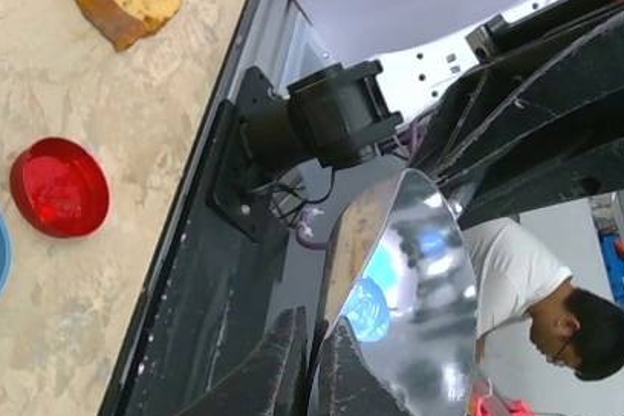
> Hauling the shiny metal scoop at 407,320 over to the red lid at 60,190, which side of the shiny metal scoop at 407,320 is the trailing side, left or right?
Right
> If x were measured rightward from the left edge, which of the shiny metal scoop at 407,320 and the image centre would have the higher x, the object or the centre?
The object
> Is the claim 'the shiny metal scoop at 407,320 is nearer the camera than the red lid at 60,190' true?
Yes
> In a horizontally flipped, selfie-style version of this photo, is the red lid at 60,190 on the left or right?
Right
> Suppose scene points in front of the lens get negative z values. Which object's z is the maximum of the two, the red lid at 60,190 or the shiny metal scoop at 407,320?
The shiny metal scoop
